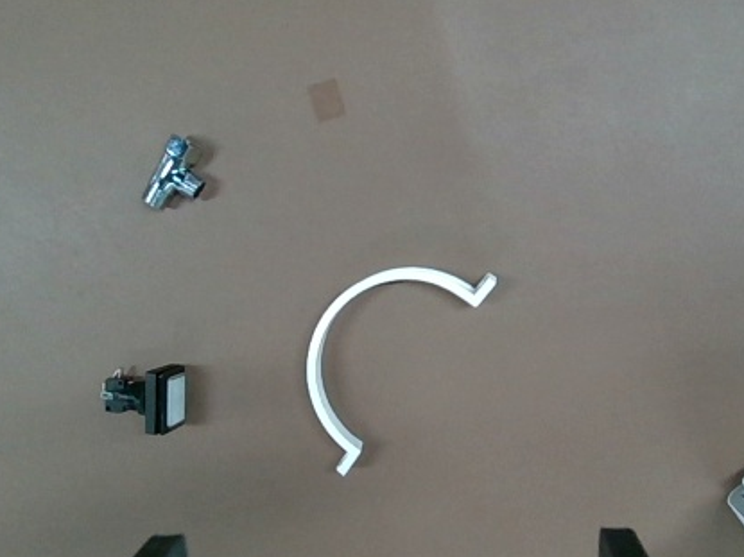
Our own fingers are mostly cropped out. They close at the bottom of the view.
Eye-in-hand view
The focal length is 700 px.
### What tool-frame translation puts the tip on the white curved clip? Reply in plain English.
0.035 metres to the right, 0.020 metres up and 0.382 metres forward, relative to the hand.

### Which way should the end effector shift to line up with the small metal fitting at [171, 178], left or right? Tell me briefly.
The answer is left.

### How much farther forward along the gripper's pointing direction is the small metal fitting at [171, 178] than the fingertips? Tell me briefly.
Close to 0.384 metres.

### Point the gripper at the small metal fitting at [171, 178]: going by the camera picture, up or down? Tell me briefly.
It's up.

